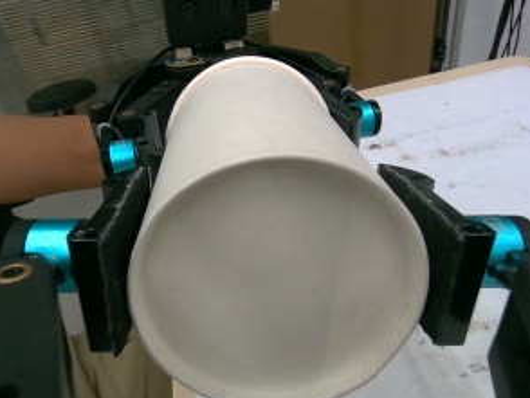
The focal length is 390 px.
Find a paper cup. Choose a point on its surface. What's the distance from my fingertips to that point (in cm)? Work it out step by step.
Where the fingertips would meet: pixel (263, 238), depth ≈ 11.2 cm
Paper cup: pixel (278, 271), depth ≈ 7.3 cm
Ahead = object depth - fingertip depth = 7.3 - 11.2 = -3.9 cm
Right of the fingertips ≈ 0.0 cm
Down from the fingertips ≈ 0.4 cm
Distance = √(ahead² + right² + down²) = √((-3.9)² + 0.0² + 0.4²) = 3.9 cm
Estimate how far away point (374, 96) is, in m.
0.579
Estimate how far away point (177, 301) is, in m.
0.075
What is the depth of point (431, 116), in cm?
48.3
